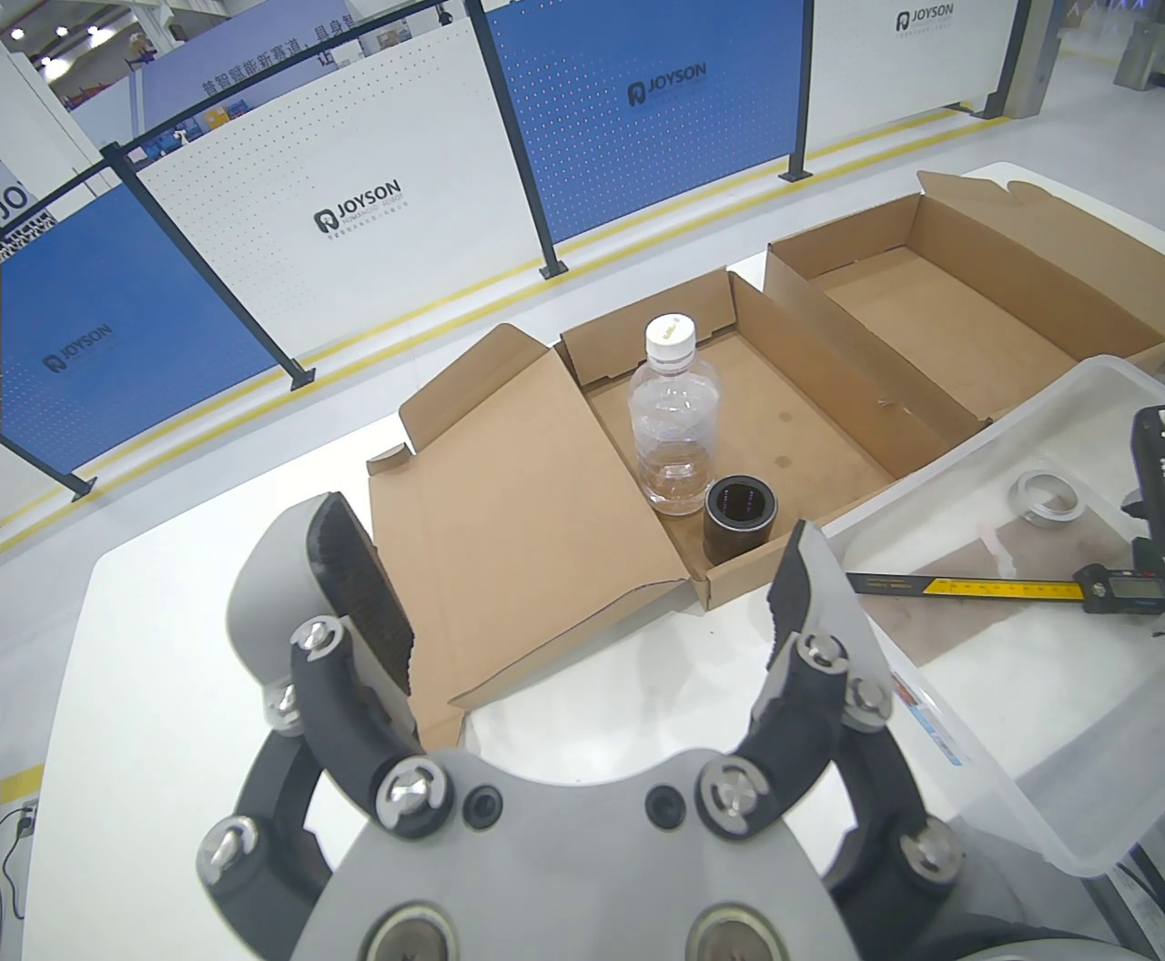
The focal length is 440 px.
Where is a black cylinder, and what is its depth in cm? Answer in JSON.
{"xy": [742, 505], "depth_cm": 33.7}
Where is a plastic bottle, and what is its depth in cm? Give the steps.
Position in the image: (673, 401)
Opposite edges: (631, 411), (716, 417)
Apparent span = √((716 - 631)² + (417 - 411)²) = 85 px
Real span ≈ 6.0 cm
Depth = focal length × real span / apparent span = 440 × 6.0 / 85 = 31.1 cm
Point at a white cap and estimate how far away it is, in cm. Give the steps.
Position in the image: (673, 331)
Opposite edges: (671, 314), (671, 371)
Apparent span = 371 - 314 = 57 px
Real span ≈ 3.4 cm
Depth = focal length × real span / apparent span = 440 × 3.4 / 57 = 26.2 cm
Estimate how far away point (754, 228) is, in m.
2.062
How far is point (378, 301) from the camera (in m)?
2.190
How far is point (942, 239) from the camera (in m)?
0.484
